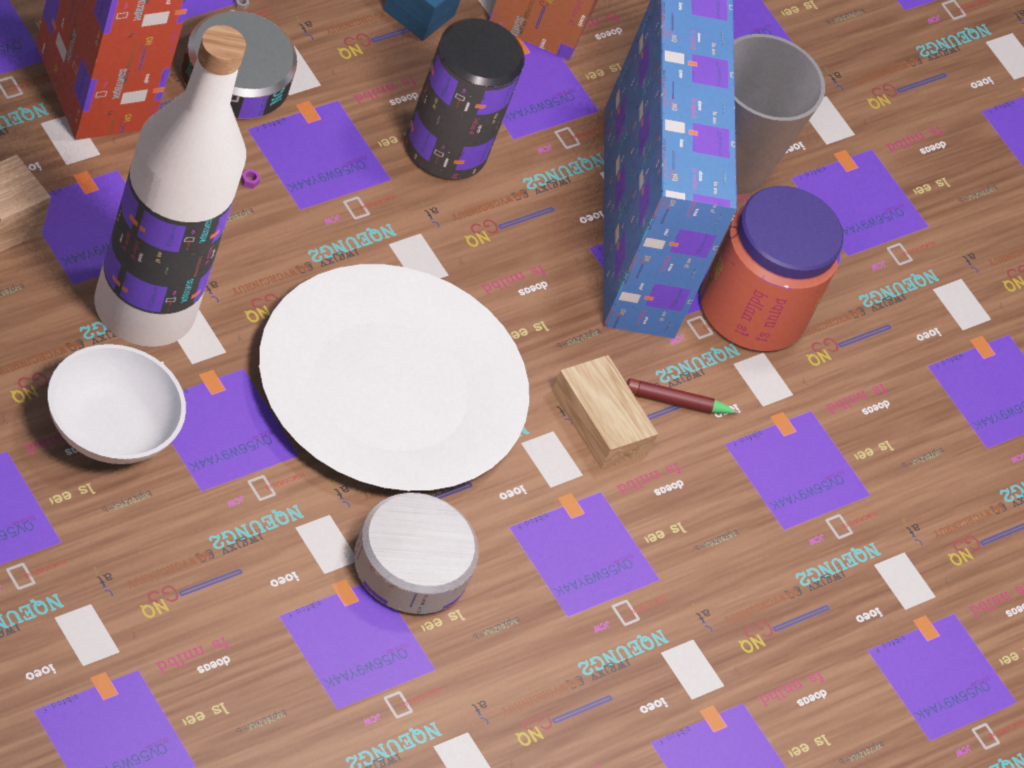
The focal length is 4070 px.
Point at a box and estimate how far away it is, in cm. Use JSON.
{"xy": [668, 164], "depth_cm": 297.4}
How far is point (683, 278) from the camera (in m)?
3.034
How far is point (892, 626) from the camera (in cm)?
298.8
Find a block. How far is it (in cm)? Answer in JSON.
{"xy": [604, 412], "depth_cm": 300.3}
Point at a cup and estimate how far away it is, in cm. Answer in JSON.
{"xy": [770, 103], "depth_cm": 319.4}
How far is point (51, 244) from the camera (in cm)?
299.9
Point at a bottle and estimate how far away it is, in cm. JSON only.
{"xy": [175, 203], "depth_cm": 283.4}
